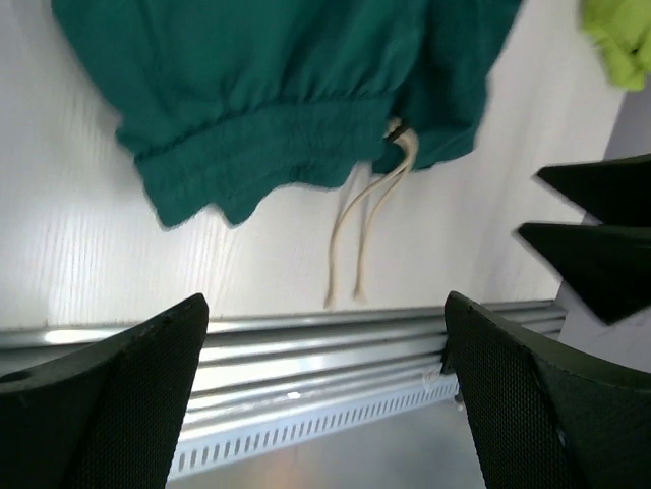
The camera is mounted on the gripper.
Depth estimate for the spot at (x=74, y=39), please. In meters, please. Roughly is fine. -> 0.21 m
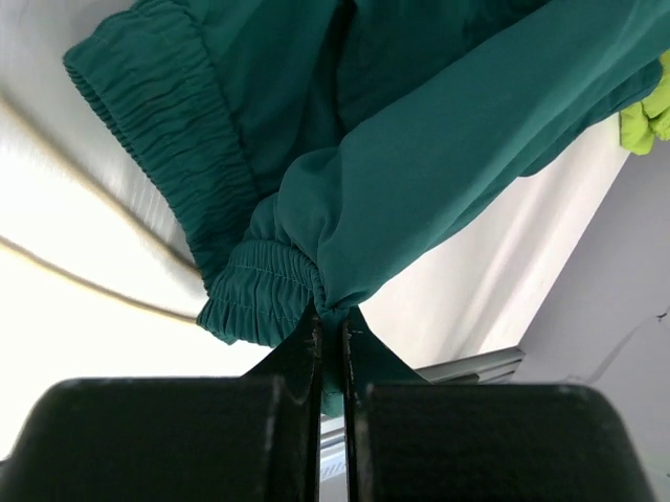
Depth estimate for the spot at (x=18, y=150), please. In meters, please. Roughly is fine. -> 0.17 m
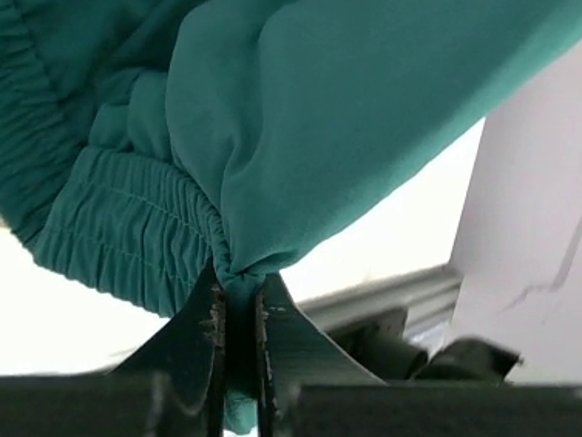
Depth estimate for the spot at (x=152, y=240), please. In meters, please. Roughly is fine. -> 0.17 m
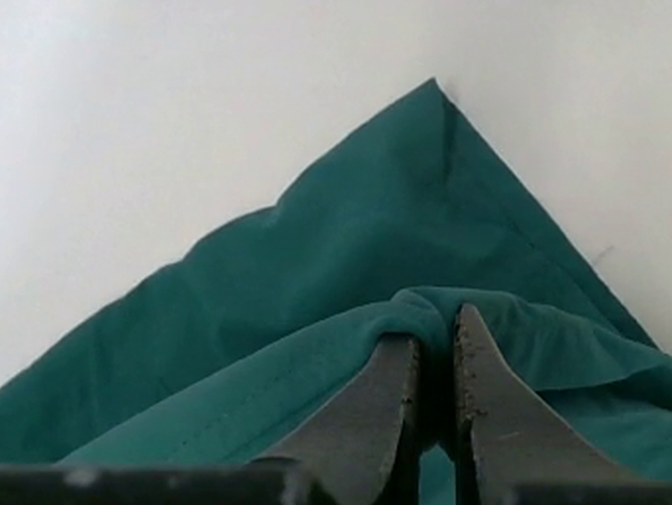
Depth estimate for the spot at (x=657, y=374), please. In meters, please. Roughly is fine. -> 0.28 m
